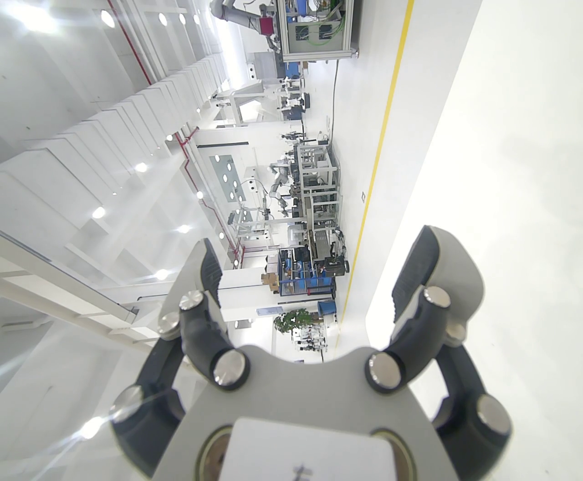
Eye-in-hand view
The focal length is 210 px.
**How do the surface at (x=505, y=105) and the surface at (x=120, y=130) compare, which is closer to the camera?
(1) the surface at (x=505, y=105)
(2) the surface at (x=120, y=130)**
(1) the surface at (x=505, y=105)

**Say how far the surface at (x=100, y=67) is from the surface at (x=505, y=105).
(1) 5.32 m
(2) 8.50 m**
(1) 5.32 m

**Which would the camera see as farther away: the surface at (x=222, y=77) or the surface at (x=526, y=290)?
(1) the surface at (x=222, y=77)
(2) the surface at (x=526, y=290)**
(1) the surface at (x=222, y=77)

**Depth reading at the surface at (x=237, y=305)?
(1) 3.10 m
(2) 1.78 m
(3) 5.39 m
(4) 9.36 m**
(3) 5.39 m

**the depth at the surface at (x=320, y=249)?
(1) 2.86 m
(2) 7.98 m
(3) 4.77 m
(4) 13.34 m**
(3) 4.77 m

